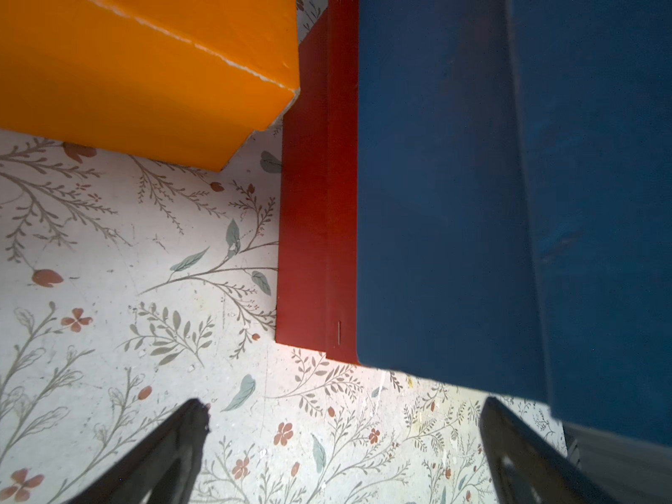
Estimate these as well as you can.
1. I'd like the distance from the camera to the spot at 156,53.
4.4 inches
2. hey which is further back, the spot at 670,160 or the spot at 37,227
the spot at 37,227
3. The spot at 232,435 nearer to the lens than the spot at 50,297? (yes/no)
no
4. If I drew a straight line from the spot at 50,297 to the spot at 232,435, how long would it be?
5.5 inches
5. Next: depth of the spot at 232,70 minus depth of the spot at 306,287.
-3.2 inches
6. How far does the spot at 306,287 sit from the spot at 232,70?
5.0 inches
